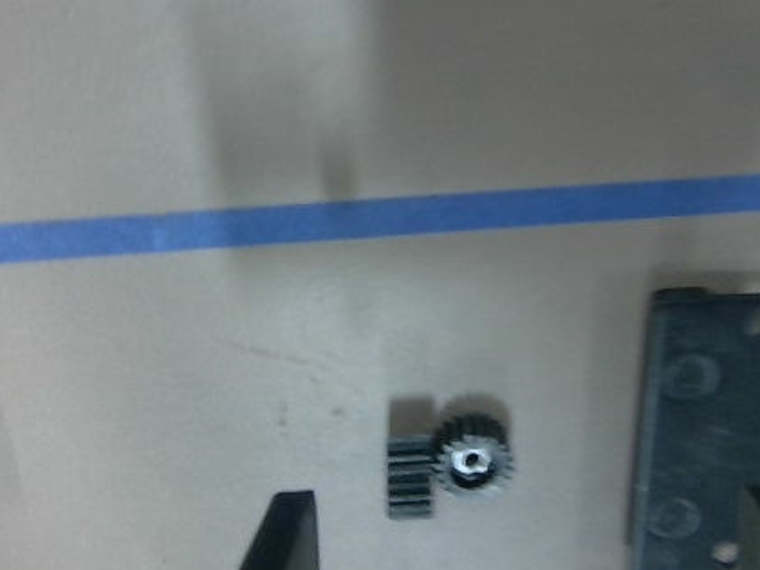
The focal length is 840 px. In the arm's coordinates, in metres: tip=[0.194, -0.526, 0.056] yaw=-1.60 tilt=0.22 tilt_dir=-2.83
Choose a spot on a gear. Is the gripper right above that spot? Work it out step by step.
Gear: pixel (473, 455)
Where the gripper would land: (489, 361)
Offset right in the image ≈ -0.005 m
Offset up in the image ≈ -0.027 m
Image right, in the arm's axes = (cos(yaw), sin(yaw)) = (cos(-1.60), sin(-1.60)) = (-0.029, -1.000)
Image up, in the arm's axes = (-sin(yaw), cos(yaw)) = (1.000, -0.029)
Move = offset right × image right + offset up × image up = -0.005 × (-0.029, -1.000) + (-0.027) × (1.000, -0.029) = (-0.027, 0.006) m
Target = tip + move = (0.194, -0.526) + (-0.027, 0.006) = (0.167, -0.520) m
Distance to move = √((-0.027)² + 0.006²) = 0.028 m
Lined up (within 0.02 m)? 0.028 ≥ 0.02, so no
